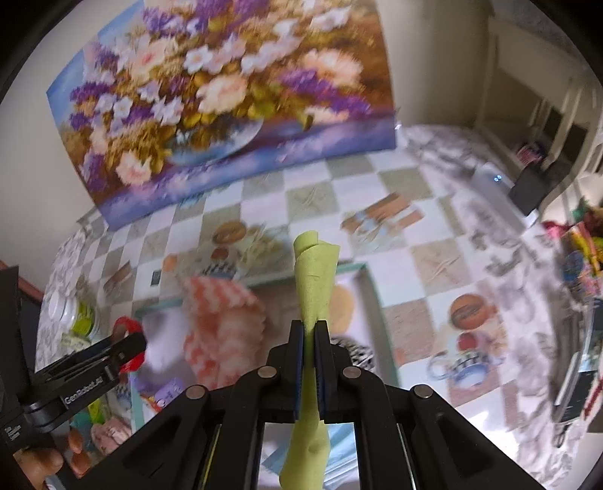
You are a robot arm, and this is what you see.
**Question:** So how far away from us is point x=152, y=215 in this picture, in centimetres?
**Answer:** 35.9

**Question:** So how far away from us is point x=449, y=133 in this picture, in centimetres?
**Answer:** 32.2

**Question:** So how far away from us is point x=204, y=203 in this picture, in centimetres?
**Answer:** 33.5

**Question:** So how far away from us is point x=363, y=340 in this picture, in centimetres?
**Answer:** 20.6

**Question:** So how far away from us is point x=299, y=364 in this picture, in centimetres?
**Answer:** 8.2

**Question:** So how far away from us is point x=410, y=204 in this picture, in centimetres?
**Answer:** 26.4

